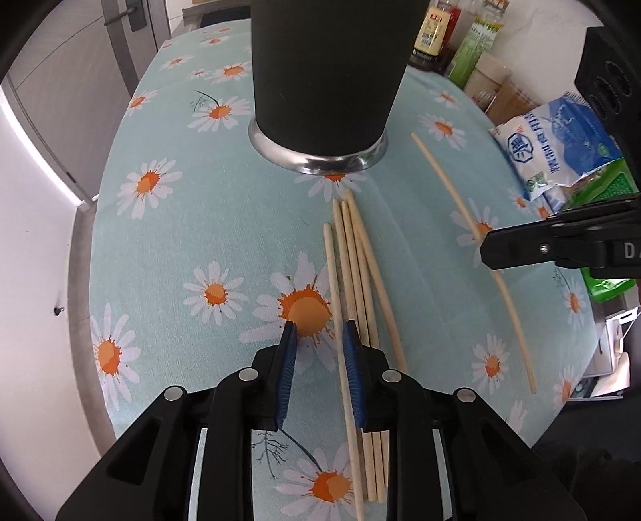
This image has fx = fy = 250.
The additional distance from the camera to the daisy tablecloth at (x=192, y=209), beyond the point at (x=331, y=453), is 0.043 m.
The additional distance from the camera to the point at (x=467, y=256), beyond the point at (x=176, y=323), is 0.037 m.
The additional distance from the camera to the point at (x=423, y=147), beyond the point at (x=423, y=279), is 0.048 m.
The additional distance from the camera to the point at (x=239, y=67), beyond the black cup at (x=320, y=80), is 0.123 m.
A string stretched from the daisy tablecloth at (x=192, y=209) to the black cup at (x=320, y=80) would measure 0.116 m.
